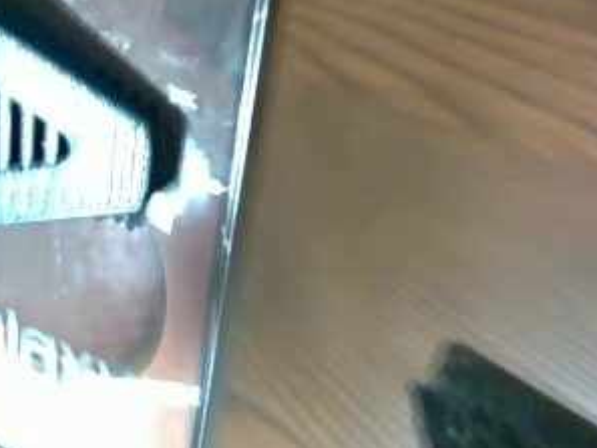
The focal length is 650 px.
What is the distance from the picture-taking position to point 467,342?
1.005 ft

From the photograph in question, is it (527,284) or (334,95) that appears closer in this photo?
(527,284)

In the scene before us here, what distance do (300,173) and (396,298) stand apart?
97mm

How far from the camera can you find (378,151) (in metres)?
0.353

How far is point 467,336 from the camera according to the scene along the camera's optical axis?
12.08 inches

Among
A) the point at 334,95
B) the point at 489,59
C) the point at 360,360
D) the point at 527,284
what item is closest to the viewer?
the point at 527,284

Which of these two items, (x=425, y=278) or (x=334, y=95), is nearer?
(x=425, y=278)

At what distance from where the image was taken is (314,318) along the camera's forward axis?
0.368 m

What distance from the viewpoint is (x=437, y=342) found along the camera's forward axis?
316 mm

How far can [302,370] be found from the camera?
369 millimetres

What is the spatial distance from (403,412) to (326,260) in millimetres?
86

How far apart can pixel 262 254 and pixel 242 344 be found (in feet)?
0.186

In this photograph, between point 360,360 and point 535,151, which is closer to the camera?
point 535,151

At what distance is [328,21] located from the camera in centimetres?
39.0

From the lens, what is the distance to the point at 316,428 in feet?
1.167

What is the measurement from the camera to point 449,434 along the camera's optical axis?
0.085 metres

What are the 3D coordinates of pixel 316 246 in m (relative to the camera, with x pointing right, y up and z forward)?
(0.008, -0.012, 0.374)

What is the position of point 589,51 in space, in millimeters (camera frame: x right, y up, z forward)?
(115, 71, 287)

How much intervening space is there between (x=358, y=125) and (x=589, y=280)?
5.45 inches

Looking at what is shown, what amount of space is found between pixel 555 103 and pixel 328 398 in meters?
0.177

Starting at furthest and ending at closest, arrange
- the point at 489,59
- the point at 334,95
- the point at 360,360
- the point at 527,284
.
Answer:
the point at 334,95 → the point at 360,360 → the point at 489,59 → the point at 527,284

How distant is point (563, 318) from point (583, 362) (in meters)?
0.017

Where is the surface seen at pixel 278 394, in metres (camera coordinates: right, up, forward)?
(-0.013, -0.095, 0.378)
